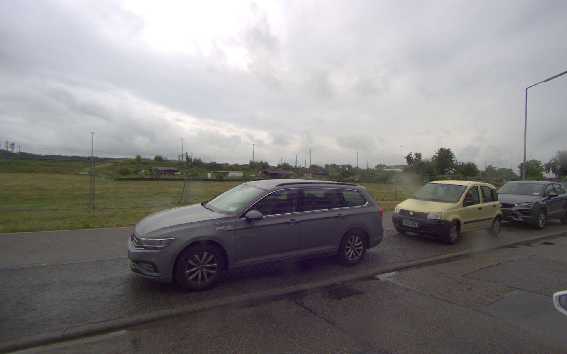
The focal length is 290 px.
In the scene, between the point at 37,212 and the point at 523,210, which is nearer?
the point at 37,212

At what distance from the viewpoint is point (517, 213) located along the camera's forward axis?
32.3ft

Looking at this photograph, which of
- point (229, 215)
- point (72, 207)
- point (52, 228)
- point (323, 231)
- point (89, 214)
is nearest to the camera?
point (229, 215)

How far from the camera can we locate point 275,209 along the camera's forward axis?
182 inches

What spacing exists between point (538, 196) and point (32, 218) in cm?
1578

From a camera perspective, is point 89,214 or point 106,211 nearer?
point 89,214

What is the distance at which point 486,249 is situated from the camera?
6984 mm

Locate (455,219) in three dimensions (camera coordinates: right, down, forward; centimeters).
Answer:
(428, 98, 732)

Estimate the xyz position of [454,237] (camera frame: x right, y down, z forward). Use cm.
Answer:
(457, 153, 786)

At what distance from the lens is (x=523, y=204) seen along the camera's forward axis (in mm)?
9890

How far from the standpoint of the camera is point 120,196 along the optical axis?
15.0 metres

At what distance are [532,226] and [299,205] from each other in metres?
9.73

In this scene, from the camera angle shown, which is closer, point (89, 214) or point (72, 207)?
point (89, 214)

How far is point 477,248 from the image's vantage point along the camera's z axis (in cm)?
700

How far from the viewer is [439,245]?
276 inches

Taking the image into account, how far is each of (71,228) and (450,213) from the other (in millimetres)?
9219

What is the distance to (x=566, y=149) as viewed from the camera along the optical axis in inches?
3136

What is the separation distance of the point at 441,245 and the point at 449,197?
1221 millimetres

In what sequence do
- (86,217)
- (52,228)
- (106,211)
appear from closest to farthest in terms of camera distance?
1. (52,228)
2. (86,217)
3. (106,211)

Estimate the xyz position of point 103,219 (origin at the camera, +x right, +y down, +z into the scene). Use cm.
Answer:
(-517, 110, 824)

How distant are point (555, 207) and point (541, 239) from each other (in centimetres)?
380

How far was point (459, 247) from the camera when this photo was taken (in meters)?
7.05

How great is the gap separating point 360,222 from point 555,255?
470 centimetres
